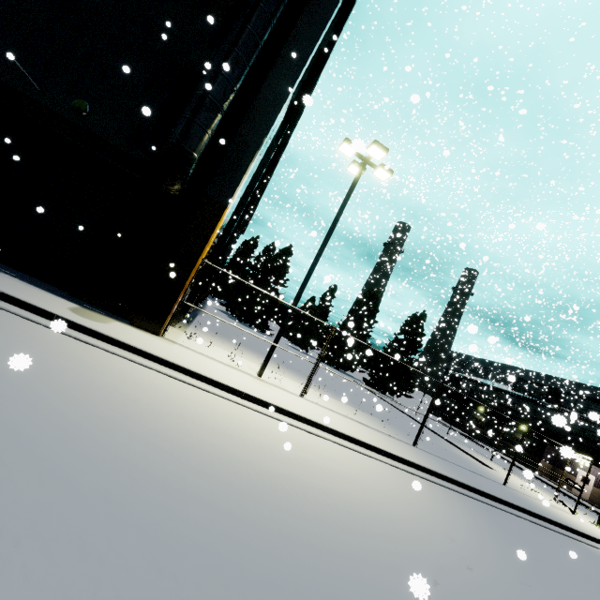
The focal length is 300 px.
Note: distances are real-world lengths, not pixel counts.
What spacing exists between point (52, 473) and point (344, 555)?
3683 millimetres

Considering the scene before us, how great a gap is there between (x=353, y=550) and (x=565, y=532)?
13.2m

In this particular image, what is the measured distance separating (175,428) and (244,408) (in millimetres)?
2931

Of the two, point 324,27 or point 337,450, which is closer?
point 337,450

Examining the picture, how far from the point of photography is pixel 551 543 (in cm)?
957

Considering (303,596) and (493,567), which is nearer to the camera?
(303,596)

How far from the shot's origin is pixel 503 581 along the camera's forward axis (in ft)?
18.1

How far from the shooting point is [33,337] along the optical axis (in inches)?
235

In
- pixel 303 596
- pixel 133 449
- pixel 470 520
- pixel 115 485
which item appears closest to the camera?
pixel 303 596

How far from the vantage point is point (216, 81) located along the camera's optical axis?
8711 millimetres

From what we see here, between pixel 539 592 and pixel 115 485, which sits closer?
pixel 115 485

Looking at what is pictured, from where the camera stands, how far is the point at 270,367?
16.2 meters

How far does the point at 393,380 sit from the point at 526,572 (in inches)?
1388

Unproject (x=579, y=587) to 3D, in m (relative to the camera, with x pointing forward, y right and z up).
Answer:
(7.07, 6.60, -6.77)

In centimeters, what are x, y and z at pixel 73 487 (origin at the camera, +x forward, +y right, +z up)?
(304, -229, -190)

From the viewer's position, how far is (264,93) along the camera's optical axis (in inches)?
419

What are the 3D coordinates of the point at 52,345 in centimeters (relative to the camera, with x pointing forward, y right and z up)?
(604, -499, -92)

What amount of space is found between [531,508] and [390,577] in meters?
11.9

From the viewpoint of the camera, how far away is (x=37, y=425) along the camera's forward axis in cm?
366

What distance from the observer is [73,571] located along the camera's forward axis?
2311 millimetres

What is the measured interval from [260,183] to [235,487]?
30.1 m

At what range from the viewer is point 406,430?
17484 mm

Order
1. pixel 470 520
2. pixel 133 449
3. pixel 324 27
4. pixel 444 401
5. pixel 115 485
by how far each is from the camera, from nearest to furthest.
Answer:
pixel 115 485 < pixel 133 449 < pixel 470 520 < pixel 324 27 < pixel 444 401
